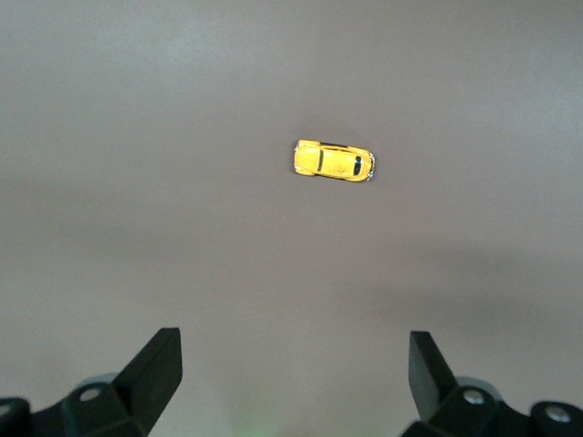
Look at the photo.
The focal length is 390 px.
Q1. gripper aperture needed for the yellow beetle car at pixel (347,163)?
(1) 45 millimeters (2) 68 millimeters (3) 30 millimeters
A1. (1) 45 millimeters

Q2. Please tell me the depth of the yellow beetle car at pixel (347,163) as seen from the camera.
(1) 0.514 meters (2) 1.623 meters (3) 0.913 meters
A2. (1) 0.514 meters

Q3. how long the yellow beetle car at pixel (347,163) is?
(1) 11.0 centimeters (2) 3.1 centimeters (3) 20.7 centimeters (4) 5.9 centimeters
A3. (1) 11.0 centimeters

